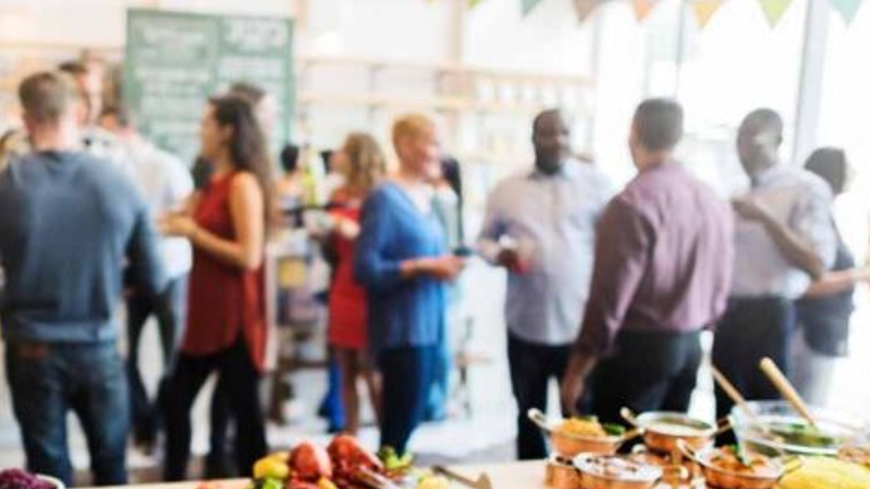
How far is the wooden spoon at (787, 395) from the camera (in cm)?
215.0
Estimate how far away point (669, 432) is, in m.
2.049
